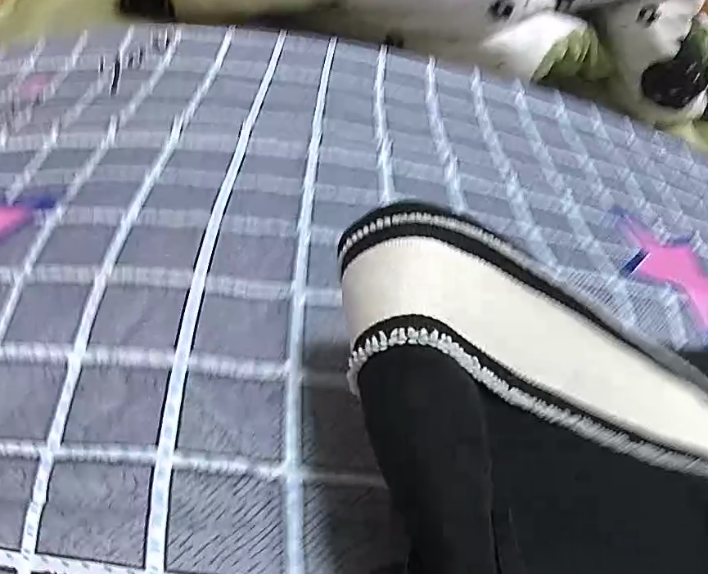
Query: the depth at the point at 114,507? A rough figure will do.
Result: 13 cm.
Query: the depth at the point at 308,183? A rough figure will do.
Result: 26 cm.
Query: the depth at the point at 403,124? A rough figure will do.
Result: 33 cm.
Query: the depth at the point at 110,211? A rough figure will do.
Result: 22 cm.
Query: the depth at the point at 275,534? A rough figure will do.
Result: 13 cm.
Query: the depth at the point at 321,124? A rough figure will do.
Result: 31 cm.
